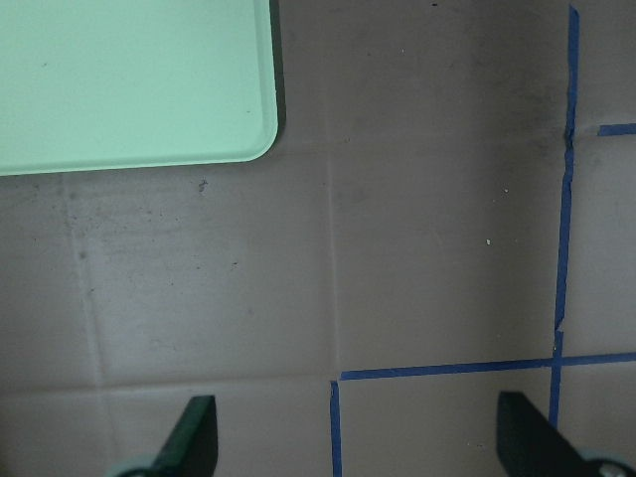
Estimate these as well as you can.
Input: how far is pixel <55, 121> from pixel <511, 338> in real life
A rough figure will do. Don't use digits.
Output: nineteen inches
Input: If you stretched a string from pixel <607, 31> straight to pixel <50, 57>, how long would it be? A rough figure will do. Don't use digits.
Output: twenty inches
Input: Pixel <55, 121> is it farther from camera than pixel <344, 377>?
Output: no
